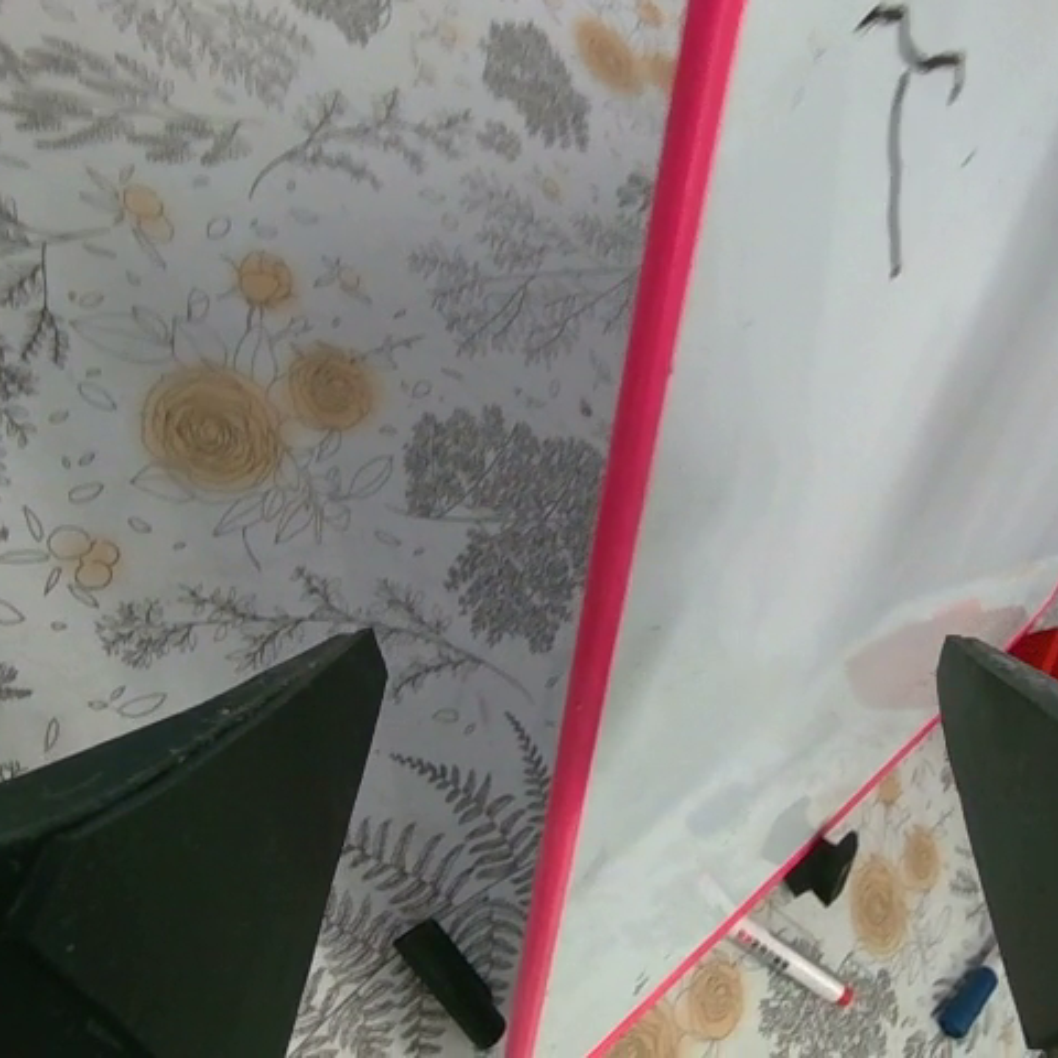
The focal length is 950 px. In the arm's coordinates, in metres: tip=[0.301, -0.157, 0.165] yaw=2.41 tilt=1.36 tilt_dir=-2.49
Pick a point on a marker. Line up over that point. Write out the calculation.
Marker: pixel (770, 948)
Where the gripper would land: (582, 681)
Offset right in the picture ≈ 0.190 m
Offset up in the picture ≈ -0.039 m
Picture right, in the arm's axes = (cos(yaw), sin(yaw)) = (cos(2.41), sin(2.41)) = (-0.744, 0.668)
Picture up, in the arm's axes = (-sin(yaw), cos(yaw)) = (-0.668, -0.744)
Move = offset right * picture right + offset up * picture up = 0.190 * (-0.744, 0.668) + (-0.039) * (-0.668, -0.744) = (-0.115, 0.156) m
New position = tip + move = (0.301, -0.157) + (-0.115, 0.156) = (0.186, -0.001) m
Length of the move = sqrt((-0.115)^2 + 0.156^2) = 0.194 m
Already lined up (within 0.02 m)? 0.194 >= 0.02, so no
